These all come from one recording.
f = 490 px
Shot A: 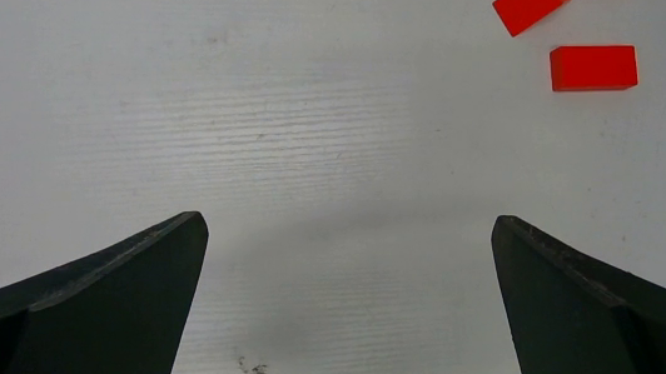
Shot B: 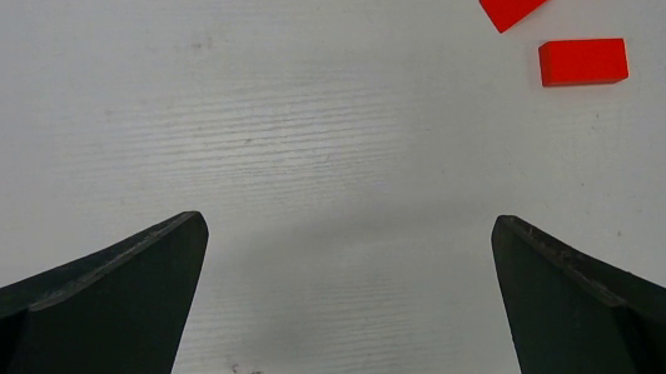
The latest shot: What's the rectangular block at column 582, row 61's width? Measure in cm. About 2.6 centimetres
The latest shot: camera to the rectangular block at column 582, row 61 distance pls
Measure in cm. About 28.9 centimetres
